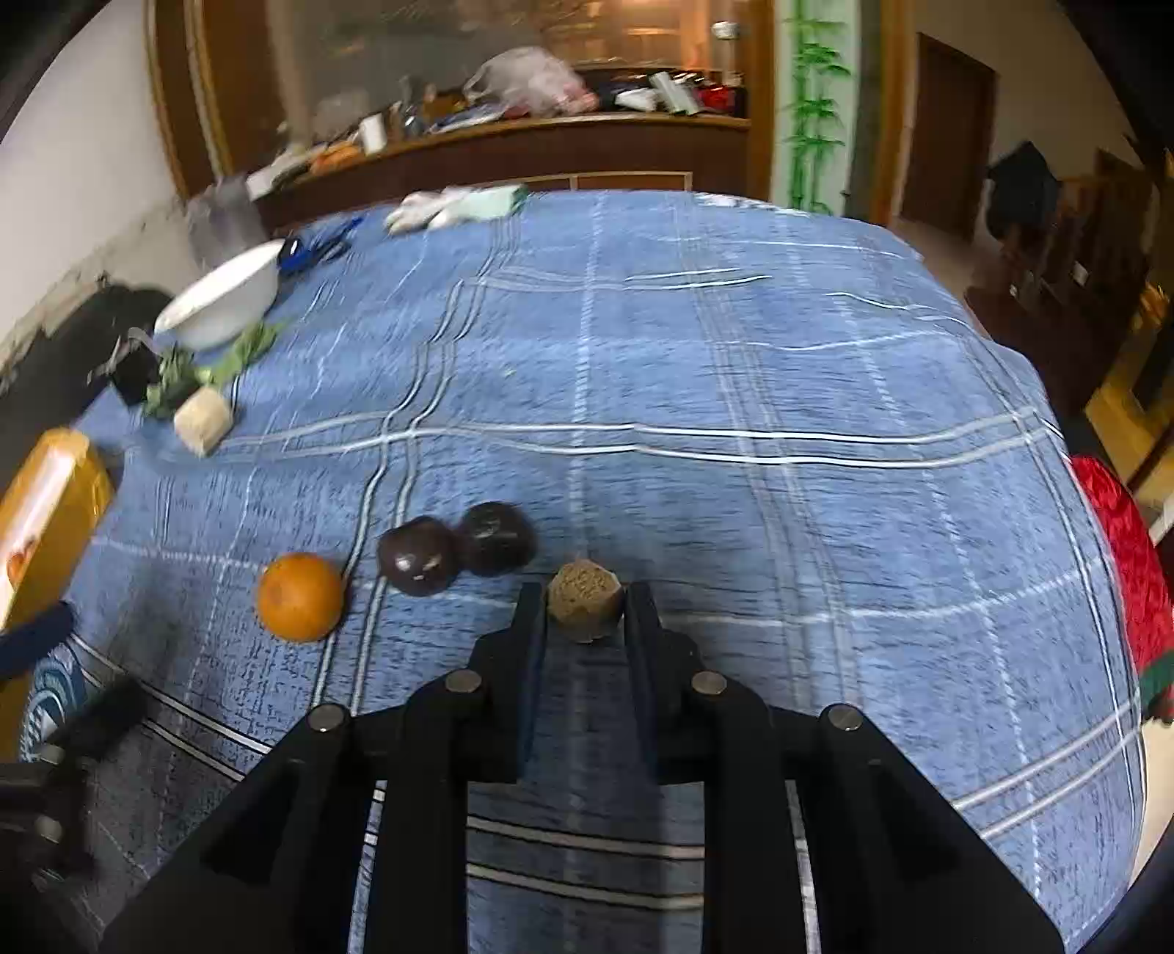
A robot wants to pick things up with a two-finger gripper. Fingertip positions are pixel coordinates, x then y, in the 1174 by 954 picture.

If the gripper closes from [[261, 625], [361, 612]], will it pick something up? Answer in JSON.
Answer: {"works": true}

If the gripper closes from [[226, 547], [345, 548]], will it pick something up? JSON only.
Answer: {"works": false, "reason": "slips"}

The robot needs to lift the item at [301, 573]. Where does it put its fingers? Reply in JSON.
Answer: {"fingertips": [[268, 668], [353, 548]]}

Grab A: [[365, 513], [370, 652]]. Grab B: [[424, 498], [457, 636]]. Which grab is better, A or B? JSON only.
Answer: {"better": "B", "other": "slips"}

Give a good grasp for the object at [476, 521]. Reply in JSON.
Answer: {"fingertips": [[453, 506], [464, 615]]}

